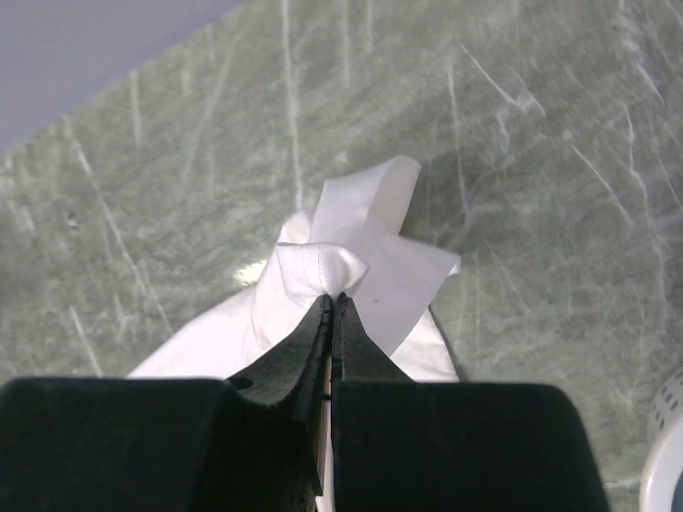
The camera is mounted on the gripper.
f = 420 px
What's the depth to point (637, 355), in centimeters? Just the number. 25
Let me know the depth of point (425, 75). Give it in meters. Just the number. 0.27
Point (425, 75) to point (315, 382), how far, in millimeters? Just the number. 240
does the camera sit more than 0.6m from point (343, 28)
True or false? False.
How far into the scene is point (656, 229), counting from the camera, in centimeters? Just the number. 23
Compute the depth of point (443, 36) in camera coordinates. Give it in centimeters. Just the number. 26
